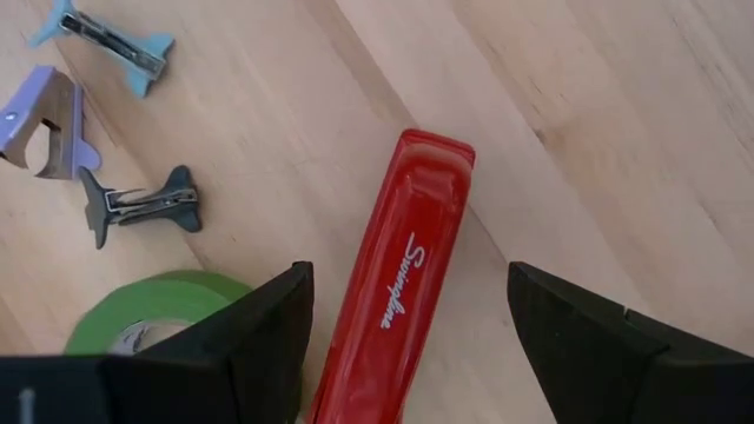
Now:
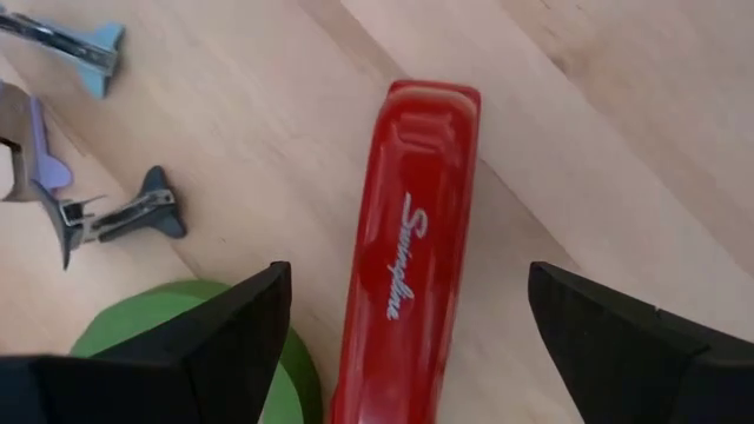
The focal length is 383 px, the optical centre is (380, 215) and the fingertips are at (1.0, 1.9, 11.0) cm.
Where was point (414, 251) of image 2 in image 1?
[410, 277]
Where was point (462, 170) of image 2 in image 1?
[456, 218]
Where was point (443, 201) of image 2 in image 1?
[438, 241]
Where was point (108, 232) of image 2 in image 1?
[129, 218]
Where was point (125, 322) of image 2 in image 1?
[136, 303]
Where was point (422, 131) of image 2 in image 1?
[430, 184]
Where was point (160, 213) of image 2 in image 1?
[182, 208]
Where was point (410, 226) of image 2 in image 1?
[410, 258]
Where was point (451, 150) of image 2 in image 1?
[450, 201]
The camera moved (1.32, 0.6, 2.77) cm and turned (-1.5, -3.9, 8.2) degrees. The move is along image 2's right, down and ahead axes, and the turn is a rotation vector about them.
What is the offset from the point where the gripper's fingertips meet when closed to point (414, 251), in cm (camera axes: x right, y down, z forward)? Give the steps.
In image 1: (410, 277)
Lens distortion: small
Without the rotation = (410, 277) rotated by (1.5, 3.9, -8.2) degrees = (444, 260)
Parallax in x = 444 - 414 = 30 px
Pixels from centre = 444 - 380 = 64 px
Depth = (focal length * move right - pixels from centre * move ahead) / parallax = (383 * 1.32 - 64 * 2.77) / 30 = (505.56 - 177.28) / 30 = 328.28 / 30 = 10.9 cm
Right of the camera = (x - centre x) * depth / focal length = (414 - 380) * 10.9 / 383 = 1.0 cm
Down from the camera = (y - centre y) * depth / focal length = (251 - 215) * 10.9 / 383 = 1.0 cm
From the fingertips = (right, down, depth) - fingertips = (1.0, 1.0, 10.9) - (1.0, 1.9, 11.0) = (0.0, -0.9, -0.1) cm
If I closed now, would that point be between the fingertips? yes
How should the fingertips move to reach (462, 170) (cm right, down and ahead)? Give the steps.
In image 1: (456, 218)
Lens distortion: small
Without the rotation = (456, 218) rotated by (1.5, 3.9, -8.2) degrees = (482, 195)
Parallax in y = 195 - 170 = 25 px
Pixels from centre = 195 - 215 = -20 px
Depth = (focal length * move down - pixels from centre * move ahead) / parallax = (383 * 0.6 - (-20) * 2.77) / 25 = (229.8 - (-55.4)) / 25 = 285.2 / 25 = 11.4 cm
Right of the camera = (x - centre x) * depth / focal length = (462 - 380) * 11.4 / 383 = 2.4 cm
Down from the camera = (y - centre y) * depth / focal length = (170 - 215) * 11.4 / 383 = -1.3 cm
From the fingertips = (right, down, depth) - fingertips = (2.4, -1.3, 11.4) - (1.0, 1.9, 11.0) = (1.4, -3.2, 0.4) cm
If I closed now, would that point be between the fingertips? no
